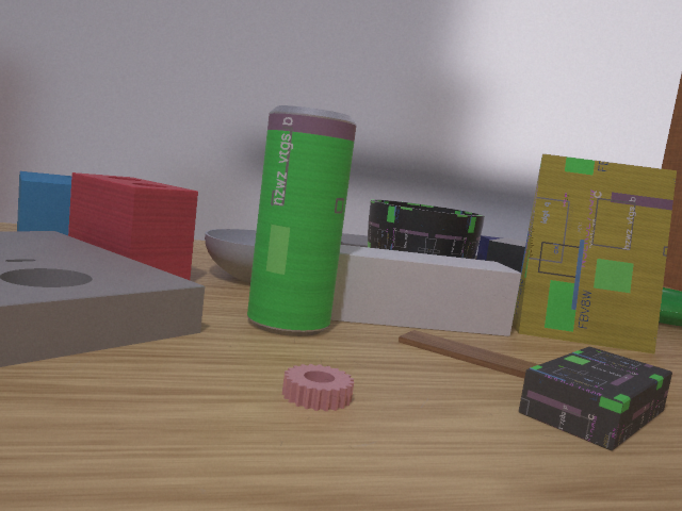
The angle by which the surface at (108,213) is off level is 90°.
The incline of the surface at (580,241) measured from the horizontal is 79°.
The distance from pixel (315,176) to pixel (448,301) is 13.8cm.
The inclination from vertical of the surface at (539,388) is 0°.
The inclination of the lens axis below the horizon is 9°.
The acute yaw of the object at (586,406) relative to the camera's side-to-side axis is 46°.
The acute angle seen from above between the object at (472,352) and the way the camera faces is 61°.
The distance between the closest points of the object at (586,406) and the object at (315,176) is 12.8cm.
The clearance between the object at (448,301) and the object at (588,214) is 1.2cm.
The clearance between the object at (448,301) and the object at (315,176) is 0.4cm.
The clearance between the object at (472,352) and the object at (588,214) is 7.7cm.
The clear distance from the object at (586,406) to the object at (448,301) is 8.4cm.
